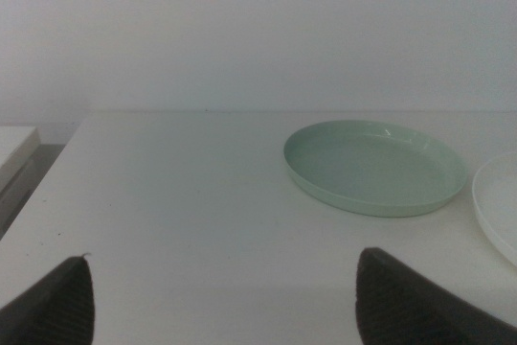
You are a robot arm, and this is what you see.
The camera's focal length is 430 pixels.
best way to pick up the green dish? Pinch the rim gently and keep it level.
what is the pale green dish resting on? It's sitting on the white tabletop.
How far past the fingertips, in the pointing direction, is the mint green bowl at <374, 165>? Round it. Around 0.35 metres to go.
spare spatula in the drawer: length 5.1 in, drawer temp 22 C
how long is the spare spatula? 5.1 in
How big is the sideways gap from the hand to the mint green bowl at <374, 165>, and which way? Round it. It's 0.18 metres right.
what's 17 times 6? 17 times 6 is 102.
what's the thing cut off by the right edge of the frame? It's a white, round dish, only partly in view.
